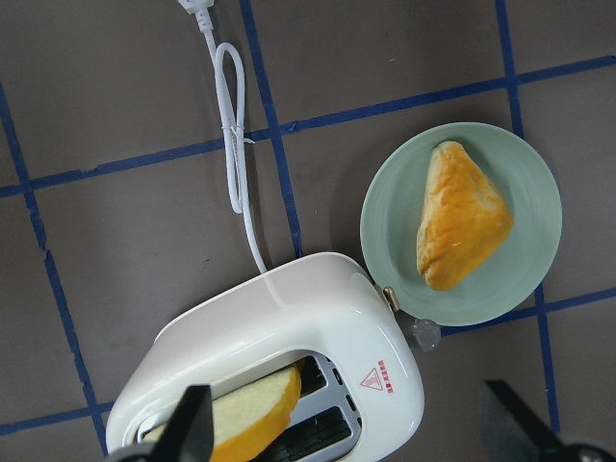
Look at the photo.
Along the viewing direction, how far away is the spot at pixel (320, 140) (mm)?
The spot at pixel (320, 140) sits about 437 millimeters away.

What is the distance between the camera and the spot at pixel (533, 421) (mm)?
Roughly 117 millimeters.

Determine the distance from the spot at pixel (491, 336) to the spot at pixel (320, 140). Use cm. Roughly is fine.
Straight line: 28 centimeters.

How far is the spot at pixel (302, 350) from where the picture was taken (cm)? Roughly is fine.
About 30 centimeters from the camera.

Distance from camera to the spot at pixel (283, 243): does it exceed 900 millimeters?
nope

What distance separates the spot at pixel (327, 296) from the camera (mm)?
318 millimeters from the camera.

